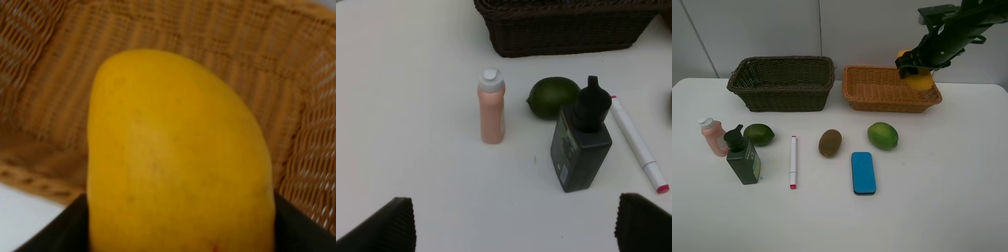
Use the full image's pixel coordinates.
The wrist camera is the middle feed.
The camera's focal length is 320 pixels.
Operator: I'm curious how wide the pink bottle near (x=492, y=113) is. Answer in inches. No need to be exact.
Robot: Approx. 1 inch.
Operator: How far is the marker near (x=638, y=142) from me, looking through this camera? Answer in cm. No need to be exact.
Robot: Approx. 43 centimetres.
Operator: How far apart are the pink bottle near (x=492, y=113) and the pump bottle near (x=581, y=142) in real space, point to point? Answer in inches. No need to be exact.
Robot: Approx. 5 inches.
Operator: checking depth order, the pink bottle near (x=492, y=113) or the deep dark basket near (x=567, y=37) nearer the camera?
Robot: The pink bottle.
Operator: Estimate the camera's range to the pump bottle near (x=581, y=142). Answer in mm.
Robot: Approx. 309 millimetres.
